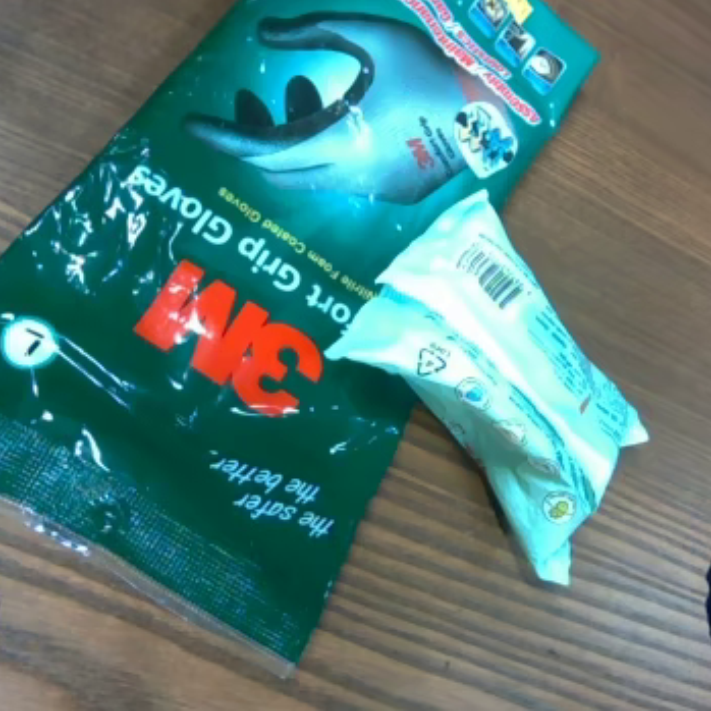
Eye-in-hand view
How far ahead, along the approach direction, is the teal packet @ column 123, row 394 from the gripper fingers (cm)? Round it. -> 10
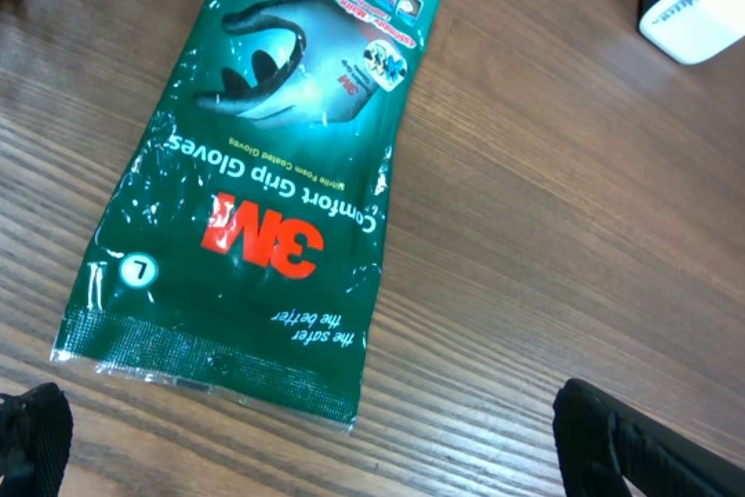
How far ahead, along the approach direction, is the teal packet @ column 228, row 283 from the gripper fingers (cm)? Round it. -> 11
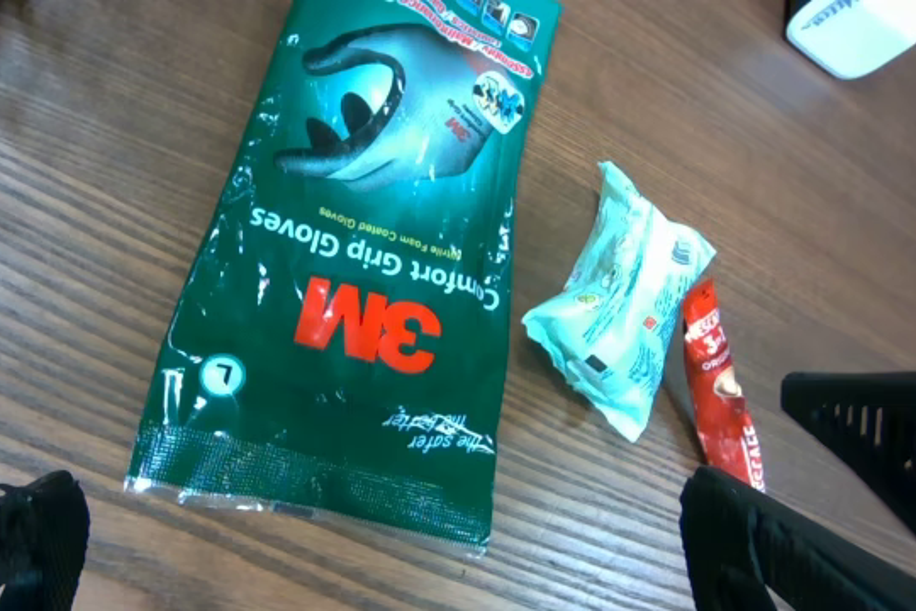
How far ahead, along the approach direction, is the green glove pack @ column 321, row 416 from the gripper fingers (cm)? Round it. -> 10
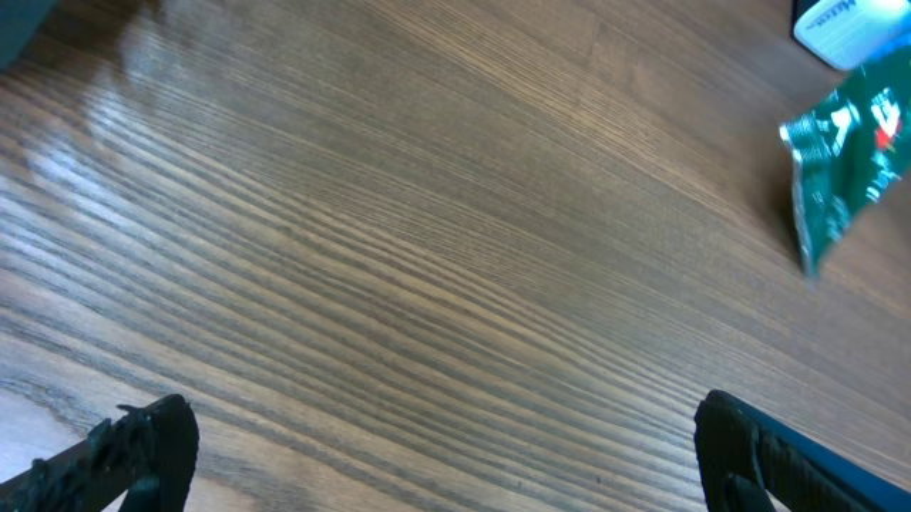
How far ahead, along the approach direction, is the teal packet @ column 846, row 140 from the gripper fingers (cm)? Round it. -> 27
